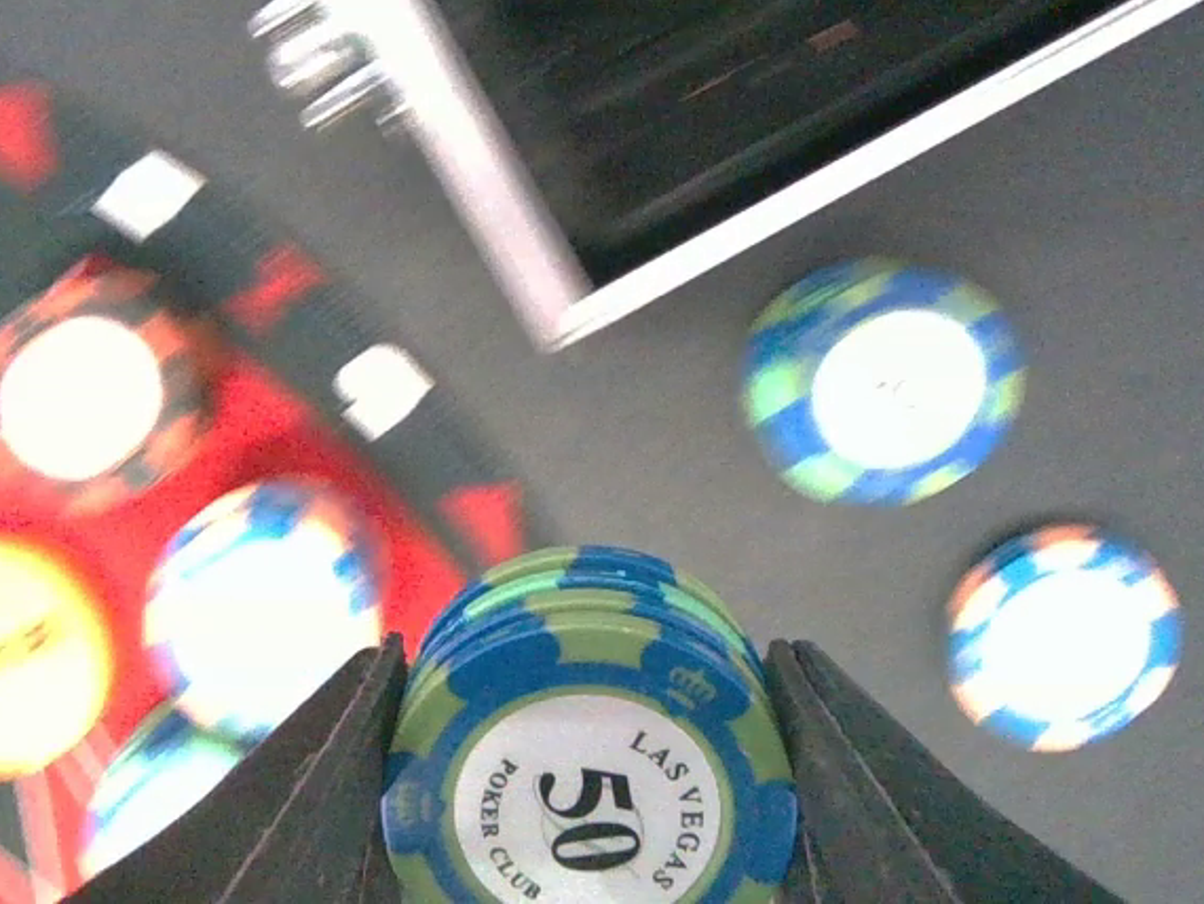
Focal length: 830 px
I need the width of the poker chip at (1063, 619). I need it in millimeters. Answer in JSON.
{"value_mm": 41}

